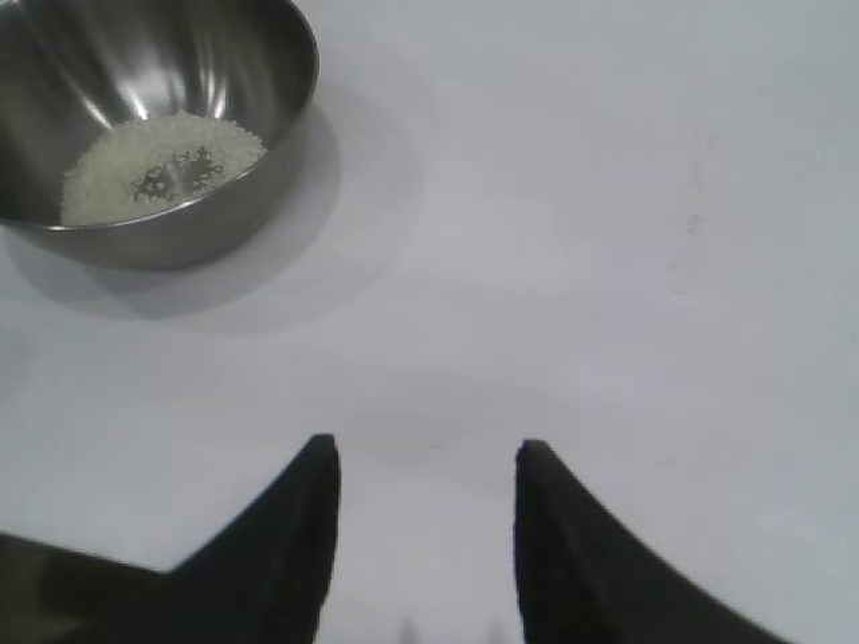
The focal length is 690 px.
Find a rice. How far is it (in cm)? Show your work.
Pixel: (159, 164)
Opposite edges: (62, 192), (254, 134)
Span in the image = sqrt((254 - 62)^2 + (192 - 134)^2) = 201 px
True span ≈ 11.6 cm
Depth = focal length * true span / span in the image = 690 * 11.6 / 201 = 39.8 cm
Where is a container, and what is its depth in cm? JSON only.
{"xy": [163, 128], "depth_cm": 44.4}
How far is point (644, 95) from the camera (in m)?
0.46
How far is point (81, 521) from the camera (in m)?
0.32
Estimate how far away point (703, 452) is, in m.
0.33
